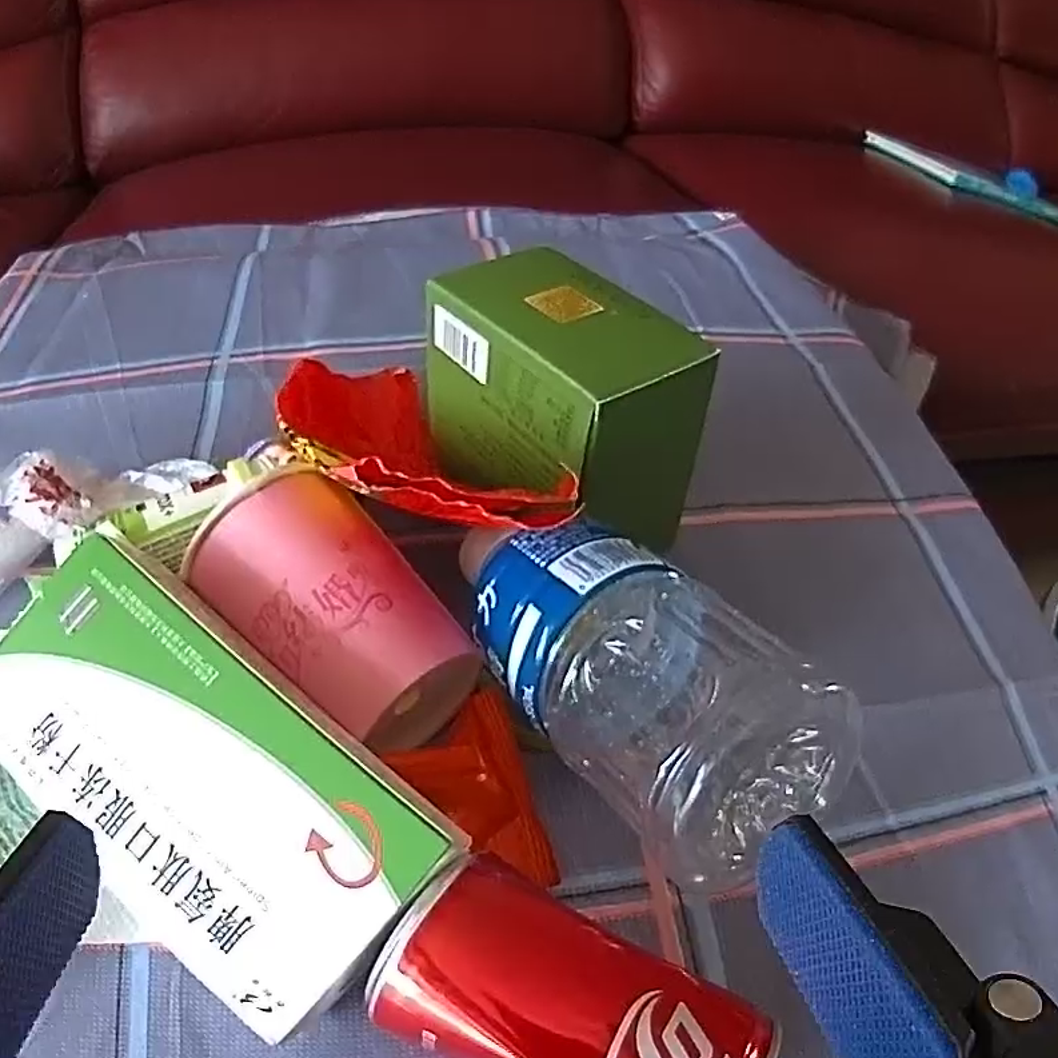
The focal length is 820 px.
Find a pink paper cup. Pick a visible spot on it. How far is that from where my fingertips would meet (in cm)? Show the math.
Where the fingertips would meet: at (419, 812), depth ≈ 13.1 cm
Pink paper cup: at (334, 601), depth ≈ 24.3 cm
Ahead = object depth − fingertip depth = 24.3 − 13.1 = 11.2 cm
Right of the fingertips ≈ -2.5 cm
Down from the fingertips ≈ -3.4 cm
Distance = √(ahead² + right² + down²) = √(11.2² + (-2.5)² + (-3.4)²) = 12.0 cm
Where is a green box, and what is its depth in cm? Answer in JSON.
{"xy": [565, 391], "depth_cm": 25.3}
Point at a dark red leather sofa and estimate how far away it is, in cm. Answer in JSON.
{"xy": [340, 40], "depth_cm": 84.4}
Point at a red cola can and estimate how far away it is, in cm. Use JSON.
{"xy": [579, 1034], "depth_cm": 16.4}
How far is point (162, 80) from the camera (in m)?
0.841
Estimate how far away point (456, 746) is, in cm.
24.8
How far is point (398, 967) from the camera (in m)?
0.179
